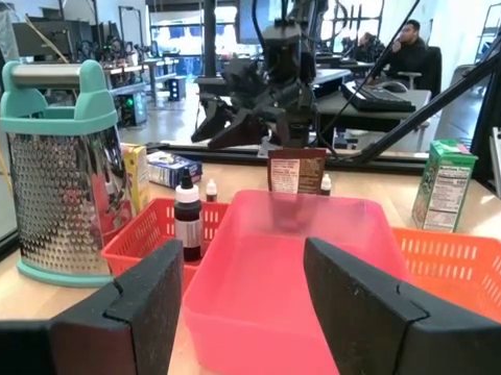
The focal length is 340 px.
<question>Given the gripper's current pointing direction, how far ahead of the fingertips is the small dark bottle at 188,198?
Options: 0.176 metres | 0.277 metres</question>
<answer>0.277 metres</answer>
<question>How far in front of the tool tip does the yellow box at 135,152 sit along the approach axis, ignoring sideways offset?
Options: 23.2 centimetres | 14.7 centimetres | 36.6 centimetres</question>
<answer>36.6 centimetres</answer>
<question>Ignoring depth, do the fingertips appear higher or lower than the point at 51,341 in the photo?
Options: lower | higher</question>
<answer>higher</answer>
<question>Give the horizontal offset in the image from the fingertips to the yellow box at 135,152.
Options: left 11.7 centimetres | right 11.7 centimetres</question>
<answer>left 11.7 centimetres</answer>
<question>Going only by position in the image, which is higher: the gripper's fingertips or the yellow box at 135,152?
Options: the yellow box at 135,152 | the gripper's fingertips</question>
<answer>the yellow box at 135,152</answer>
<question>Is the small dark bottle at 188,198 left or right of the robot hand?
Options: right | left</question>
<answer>left</answer>
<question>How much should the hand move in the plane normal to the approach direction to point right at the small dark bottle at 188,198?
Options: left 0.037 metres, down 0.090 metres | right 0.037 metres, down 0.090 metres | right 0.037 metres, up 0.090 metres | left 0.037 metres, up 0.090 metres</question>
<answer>left 0.037 metres, down 0.090 metres</answer>
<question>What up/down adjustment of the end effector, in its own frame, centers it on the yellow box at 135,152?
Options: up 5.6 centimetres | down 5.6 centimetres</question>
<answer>down 5.6 centimetres</answer>
